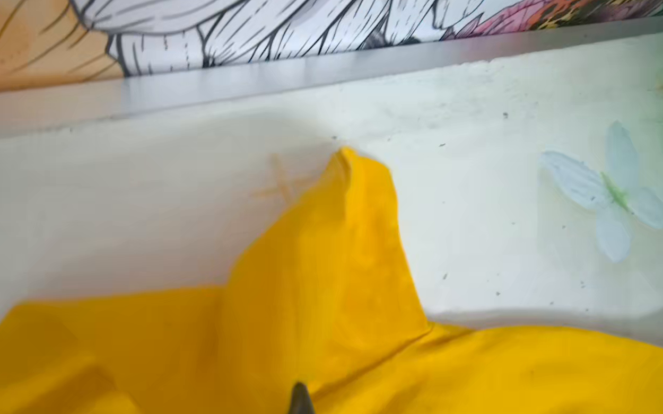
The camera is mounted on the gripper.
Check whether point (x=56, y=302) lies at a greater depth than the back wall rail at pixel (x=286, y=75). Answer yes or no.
no
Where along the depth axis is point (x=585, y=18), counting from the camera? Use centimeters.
approximately 37.1 cm
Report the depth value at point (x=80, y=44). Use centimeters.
approximately 15.4 cm
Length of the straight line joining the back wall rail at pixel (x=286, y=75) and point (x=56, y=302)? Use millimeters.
approximately 164 mm
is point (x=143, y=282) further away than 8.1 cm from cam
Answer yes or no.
yes
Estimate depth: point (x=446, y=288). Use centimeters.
approximately 20.7 cm
